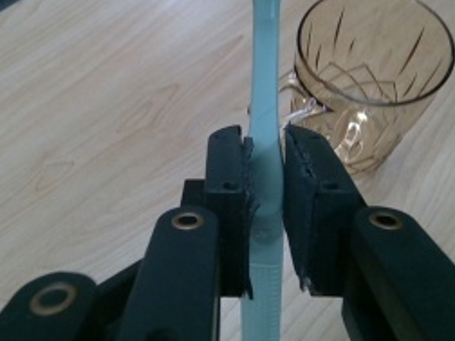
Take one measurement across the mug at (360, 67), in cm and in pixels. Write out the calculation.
Real size ≈ 7.7 cm
Edges: (301, 21), (420, 114)
Size in pixels = sqrt((420 - 301)^2 + (114 - 21)^2) = 151 px
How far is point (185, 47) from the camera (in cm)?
33.5
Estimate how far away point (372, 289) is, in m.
0.065
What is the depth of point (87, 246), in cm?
25.6
